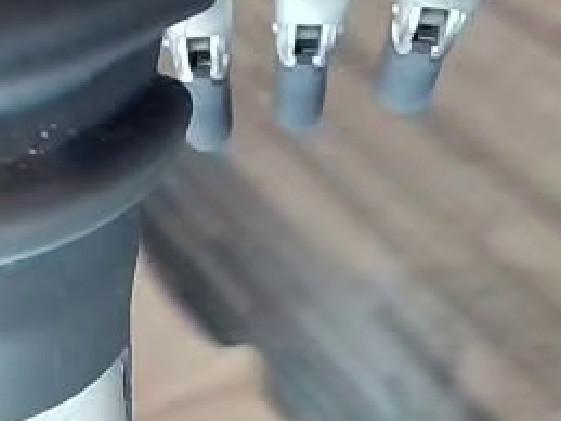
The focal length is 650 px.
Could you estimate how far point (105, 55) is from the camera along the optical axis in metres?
0.056

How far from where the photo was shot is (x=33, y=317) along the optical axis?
0.208 feet

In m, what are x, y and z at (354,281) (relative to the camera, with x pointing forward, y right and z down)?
(0.872, 0.095, 0.092)

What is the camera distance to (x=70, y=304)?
0.216 ft

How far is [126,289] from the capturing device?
7.5 cm

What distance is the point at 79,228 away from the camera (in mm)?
59

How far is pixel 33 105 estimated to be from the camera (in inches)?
2.14

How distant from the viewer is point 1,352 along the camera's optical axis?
0.064 metres

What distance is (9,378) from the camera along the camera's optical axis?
0.066 m

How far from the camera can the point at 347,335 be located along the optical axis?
33.66 inches

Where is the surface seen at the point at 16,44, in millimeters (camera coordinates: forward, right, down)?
(50, -21, -13)
